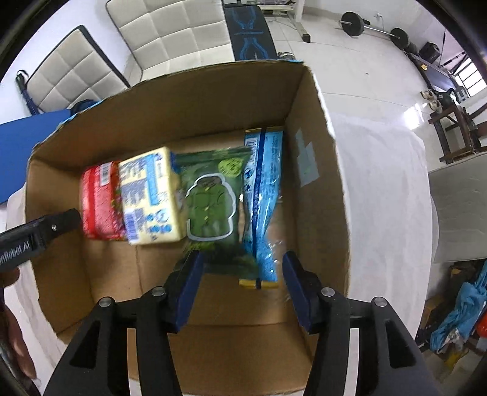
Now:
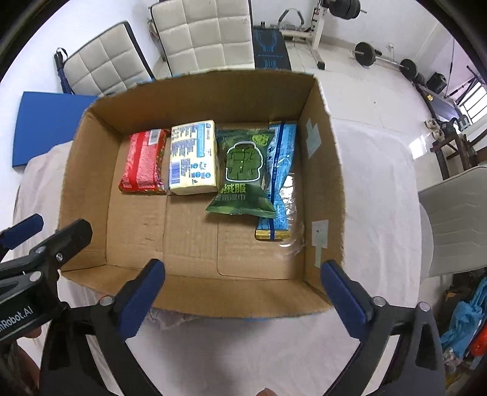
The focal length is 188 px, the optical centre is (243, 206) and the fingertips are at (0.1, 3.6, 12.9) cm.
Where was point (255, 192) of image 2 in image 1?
[228, 251]
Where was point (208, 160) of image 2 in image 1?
[165, 208]
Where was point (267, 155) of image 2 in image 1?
[245, 183]
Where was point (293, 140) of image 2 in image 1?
[279, 157]
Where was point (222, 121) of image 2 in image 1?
[185, 137]
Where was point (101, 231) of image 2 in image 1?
[82, 285]
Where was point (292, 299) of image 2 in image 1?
[280, 363]
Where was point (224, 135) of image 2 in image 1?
[185, 163]
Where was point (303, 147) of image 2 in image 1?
[293, 166]
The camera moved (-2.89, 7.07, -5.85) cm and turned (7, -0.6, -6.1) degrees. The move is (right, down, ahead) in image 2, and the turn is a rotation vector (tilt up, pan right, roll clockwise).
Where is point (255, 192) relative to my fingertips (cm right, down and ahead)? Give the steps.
Same point in image 1: (228, 251)
Lens distortion: small
With the camera's turn undone = (228, 251) rotated by (-7, 0.6, 6.1) degrees = (223, 274)
Parallax in y = 274 - 192 = 82 px
Pixels from centre = 274 - 206 = 68 px
Depth = (focal length * move down - pixels from centre * move ahead) / parallax = (188 * 7.07 - 68 * (-5.85)) / 82 = (1329.16 - (-397.8)) / 82 = 1726.96 / 82 = 21.1 cm
Right of the camera = (x - centre x) * depth / focal length = (255 - 243) * 21.1 / 188 = 1.3 cm
Down from the camera = (y - centre y) * depth / focal length = (192 - 206) * 21.1 / 188 = -1.6 cm
Offset = (right, down, depth) - fingertips = (1.3, -1.6, 21.1) - (0.1, 3.6, 12.9) = (1.2, -5.2, 8.2) cm
Would closing now pinch that exact spot? no
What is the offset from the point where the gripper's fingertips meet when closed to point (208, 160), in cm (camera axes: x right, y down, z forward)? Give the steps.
Same point in image 1: (165, 208)
Lens distortion: small
With the camera's turn undone = (165, 208) rotated by (-7, 0.6, 6.1) degrees = (166, 223)
Parallax in y = 223 - 160 = 63 px
Pixels from centre = 223 - 206 = 17 px
Depth = (focal length * move down - pixels from centre * move ahead) / parallax = (188 * 7.07 - 17 * (-5.85)) / 63 = (1329.16 - (-99.45)) / 63 = 1428.61 / 63 = 22.7 cm
Right of the camera ~ -4.4 cm
Down from the camera ~ -5.7 cm
Offset = (right, down, depth) - fingertips = (-4.4, -5.7, 22.7) - (0.1, 3.6, 12.9) = (-4.5, -9.3, 9.8) cm
Would closing now pinch that exact spot? no
